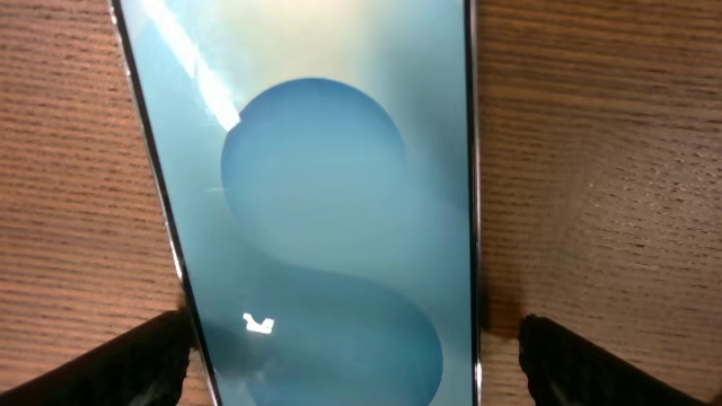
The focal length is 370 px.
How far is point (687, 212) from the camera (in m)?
0.096
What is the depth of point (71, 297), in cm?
9.6
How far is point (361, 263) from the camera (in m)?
0.094
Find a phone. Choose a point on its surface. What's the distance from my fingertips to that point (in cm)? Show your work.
Where the fingertips would meet: pixel (358, 333), depth ≈ 9.5 cm
Phone: pixel (305, 95), depth ≈ 8.3 cm
Ahead = object depth - fingertip depth = 8.3 - 9.5 = -1.2 cm
Right of the fingertips ≈ -1.2 cm
Down from the fingertips ≈ -5.8 cm
Distance = sqrt(ahead^2 + right^2 + down^2) = sqrt((-1.2)^2 + (-1.2)^2 + (-5.8)^2) = 6.0 cm
